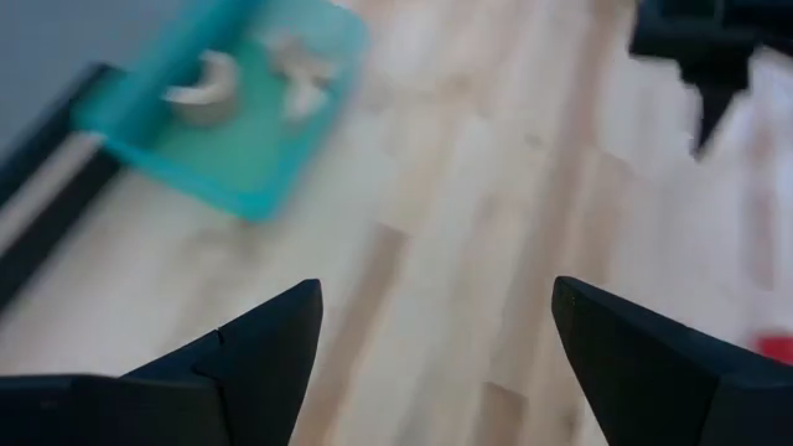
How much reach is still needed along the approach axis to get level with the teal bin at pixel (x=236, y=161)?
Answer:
approximately 22.9 centimetres
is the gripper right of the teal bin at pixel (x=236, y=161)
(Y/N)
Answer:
Y
